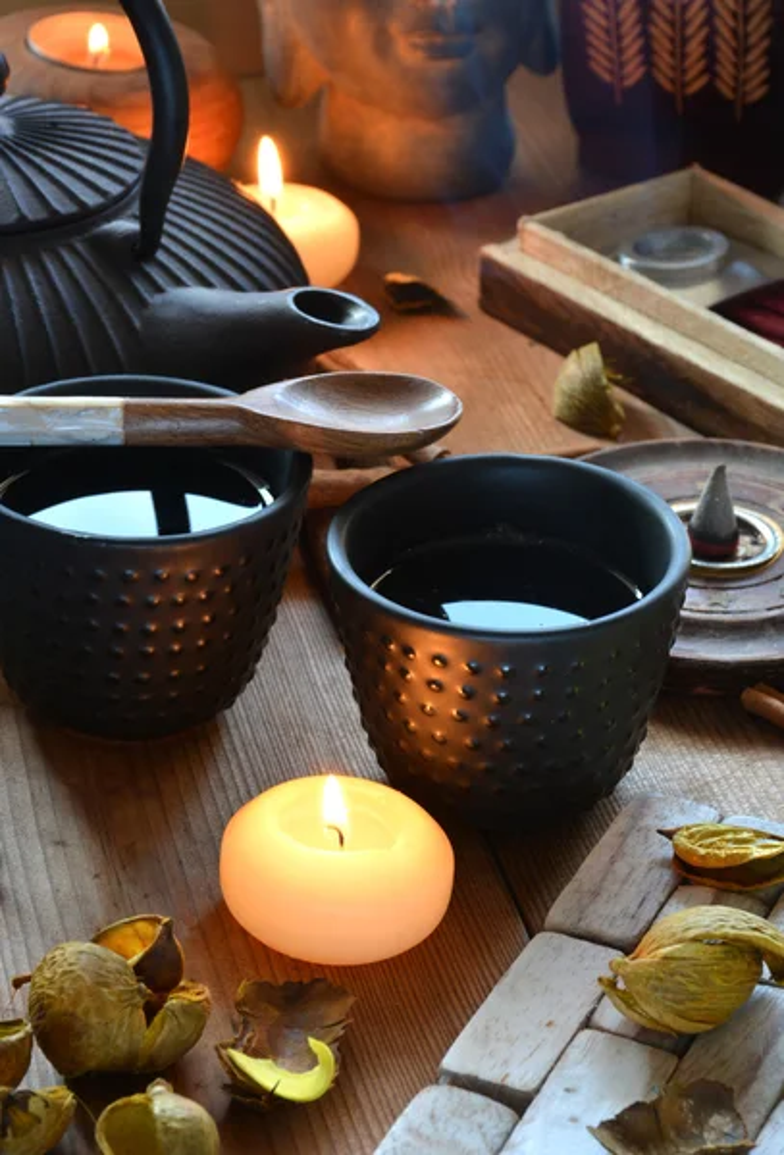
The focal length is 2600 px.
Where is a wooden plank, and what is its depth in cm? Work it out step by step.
Position in the image: (528, 1019)
Edges: (472, 1088), (588, 944)
Size in pixels = sqrt((588 - 472)^2 + (1088 - 944)^2) = 185 px
True size ≈ 3.7 cm
Distance from the camera = focal length * true size / size in pixels = 2600 * 3.7 / 185 = 52.0 cm
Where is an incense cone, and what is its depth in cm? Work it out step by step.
Position in the image: (715, 520)
Edges: (711, 557), (719, 466)
Size in pixels = sqrt((719 - 711)^2 + (557 - 466)^2) = 91 px
True size ≈ 2.2 cm
Distance from the camera = focal length * true size / size in pixels = 2600 * 2.2 / 91 = 62.9 cm
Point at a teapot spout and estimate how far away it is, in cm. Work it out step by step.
Position in the image: (247, 332)
Edges: (141, 343), (380, 320)
Size in pixels = sqrt((380 - 141)^2 + (343 - 320)^2) = 240 px
True size ≈ 6.0 cm
Distance from the camera = focal length * true size / size in pixels = 2600 * 6.0 / 240 = 65.0 cm
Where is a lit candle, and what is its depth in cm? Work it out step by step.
Position in the image: (336, 871)
Edges: (220, 857), (451, 882)
Size in pixels = sqrt((451 - 220)^2 + (882 - 857)^2) = 232 px
True size ≈ 4.8 cm
Distance from the camera = focal length * true size / size in pixels = 2600 * 4.8 / 232 = 53.8 cm
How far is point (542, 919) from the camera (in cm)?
55.8
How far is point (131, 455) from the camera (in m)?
0.597
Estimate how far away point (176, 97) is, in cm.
63.9
